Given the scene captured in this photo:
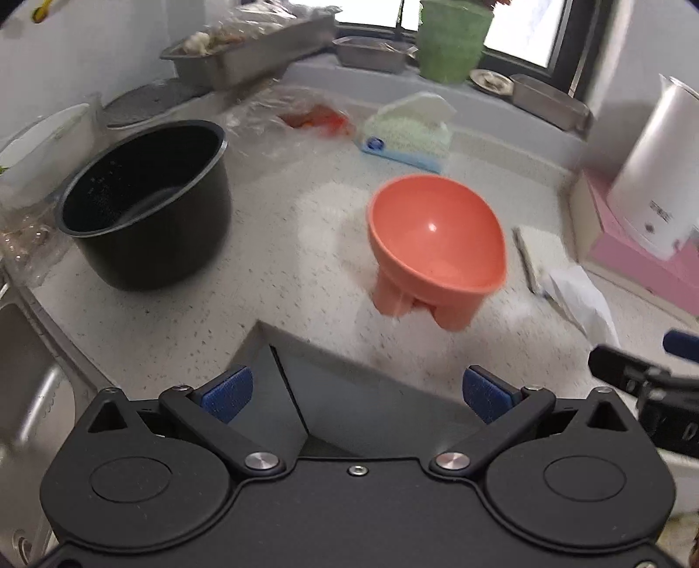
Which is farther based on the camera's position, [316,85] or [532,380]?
[316,85]

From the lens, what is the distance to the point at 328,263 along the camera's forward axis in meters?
0.368

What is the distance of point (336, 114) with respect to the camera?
0.537 metres

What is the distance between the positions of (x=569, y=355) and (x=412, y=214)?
0.797ft

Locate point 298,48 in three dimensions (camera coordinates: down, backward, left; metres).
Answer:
(-0.469, -0.501, 0.116)

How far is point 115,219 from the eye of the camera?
0.353 metres

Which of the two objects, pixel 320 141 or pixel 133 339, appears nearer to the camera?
pixel 133 339

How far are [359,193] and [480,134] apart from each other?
0.796 feet

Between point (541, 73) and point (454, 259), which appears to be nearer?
point (454, 259)

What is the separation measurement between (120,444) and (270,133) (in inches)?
22.06

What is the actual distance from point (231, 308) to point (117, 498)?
29.2cm

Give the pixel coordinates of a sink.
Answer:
[26,372]

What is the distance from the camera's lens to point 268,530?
41 millimetres

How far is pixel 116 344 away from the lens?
0.272 m

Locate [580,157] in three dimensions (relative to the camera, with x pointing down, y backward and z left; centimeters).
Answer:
(-20.7, -39.3, -35.0)

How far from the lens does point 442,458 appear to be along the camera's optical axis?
2.35 inches

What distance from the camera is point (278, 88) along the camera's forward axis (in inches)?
21.01

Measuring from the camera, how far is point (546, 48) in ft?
1.373
